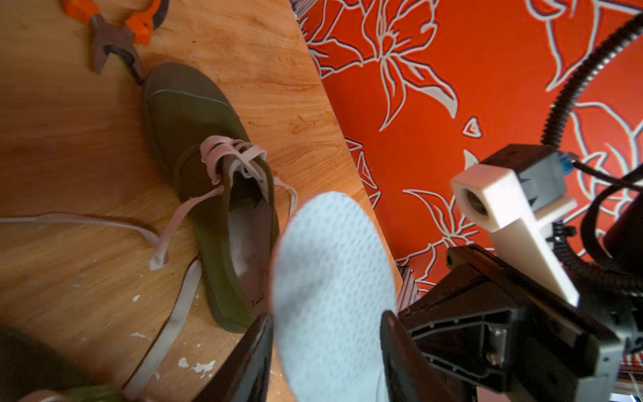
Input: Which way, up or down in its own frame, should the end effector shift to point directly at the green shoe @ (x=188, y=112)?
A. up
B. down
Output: A.
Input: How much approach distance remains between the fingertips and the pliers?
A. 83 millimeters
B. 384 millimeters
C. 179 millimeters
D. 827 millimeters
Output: C.
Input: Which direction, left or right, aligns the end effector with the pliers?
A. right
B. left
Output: B.
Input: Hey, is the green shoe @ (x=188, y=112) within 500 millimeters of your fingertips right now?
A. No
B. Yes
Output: B.
